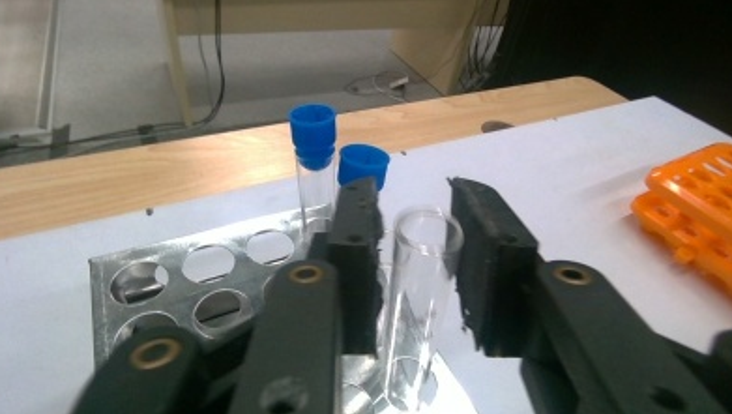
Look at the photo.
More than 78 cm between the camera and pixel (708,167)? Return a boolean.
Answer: false
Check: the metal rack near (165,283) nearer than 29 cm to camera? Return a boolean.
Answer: true
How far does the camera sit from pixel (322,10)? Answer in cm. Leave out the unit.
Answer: 143.7
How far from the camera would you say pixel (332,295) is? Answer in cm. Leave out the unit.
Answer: 6.7
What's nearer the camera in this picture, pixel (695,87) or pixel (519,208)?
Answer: pixel (519,208)
